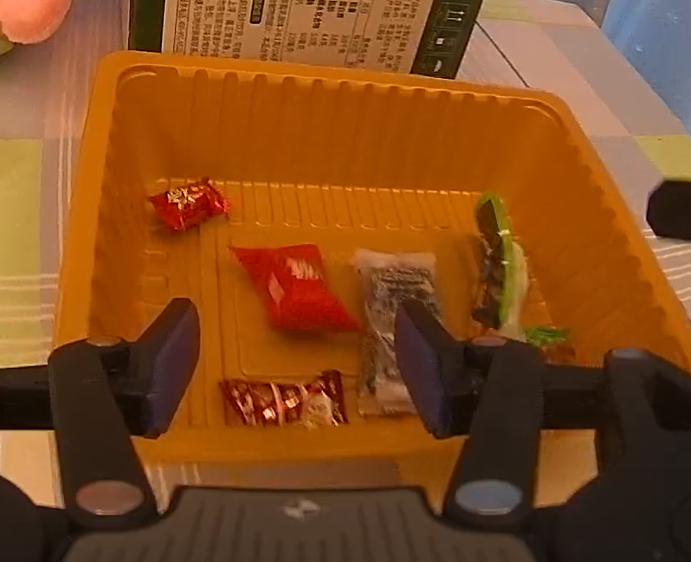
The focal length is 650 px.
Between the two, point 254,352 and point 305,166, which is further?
point 305,166

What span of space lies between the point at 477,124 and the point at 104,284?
0.228m

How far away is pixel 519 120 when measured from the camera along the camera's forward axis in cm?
36.4

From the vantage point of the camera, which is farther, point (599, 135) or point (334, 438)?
point (599, 135)

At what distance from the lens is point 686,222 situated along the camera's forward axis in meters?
0.171

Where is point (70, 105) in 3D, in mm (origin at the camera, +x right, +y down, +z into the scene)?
(-166, -102, 356)

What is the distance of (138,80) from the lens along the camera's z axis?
29.7 cm

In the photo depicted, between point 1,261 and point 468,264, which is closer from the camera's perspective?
point 1,261

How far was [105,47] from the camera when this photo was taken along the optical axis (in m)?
0.398

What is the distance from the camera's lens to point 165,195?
30.7 cm

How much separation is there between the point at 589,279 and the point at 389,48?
0.171 metres

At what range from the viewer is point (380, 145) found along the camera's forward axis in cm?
35.5

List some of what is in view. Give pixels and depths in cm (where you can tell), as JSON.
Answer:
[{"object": "small red candy", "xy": [188, 204], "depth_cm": 30.9}, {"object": "red packet", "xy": [295, 288], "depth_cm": 27.9}, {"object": "green-and-white packet", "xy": [500, 270], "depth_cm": 32.2}, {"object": "clear dark-filled packet", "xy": [385, 313]}, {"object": "red-and-white candy", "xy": [284, 401], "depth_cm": 26.6}, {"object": "orange plastic tray", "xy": [603, 188], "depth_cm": 32.5}]

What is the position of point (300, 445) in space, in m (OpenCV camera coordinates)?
(-0.014, 0.053, 0.202)

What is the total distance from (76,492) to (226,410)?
20.5 cm

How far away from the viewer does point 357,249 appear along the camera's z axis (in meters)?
0.342

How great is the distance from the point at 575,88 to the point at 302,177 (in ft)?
0.950

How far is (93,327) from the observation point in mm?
211
